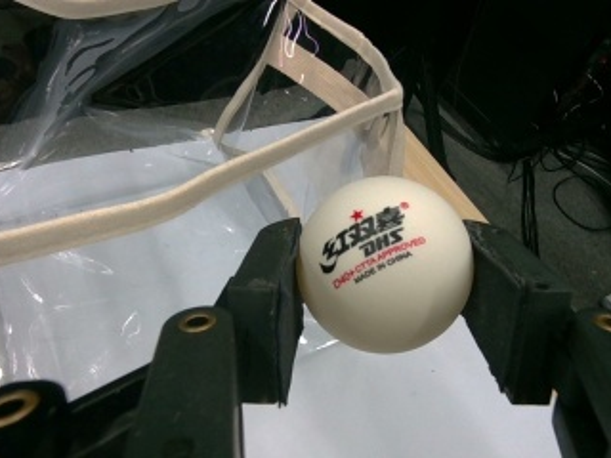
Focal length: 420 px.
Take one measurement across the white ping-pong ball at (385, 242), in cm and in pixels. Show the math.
True size ~ 3.9 cm
Opposite edges: (385, 176), (385, 352)
Size in the image = 352 - 176 = 176 px
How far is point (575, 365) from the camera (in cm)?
6.7
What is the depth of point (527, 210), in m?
1.437
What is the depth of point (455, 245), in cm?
8.8
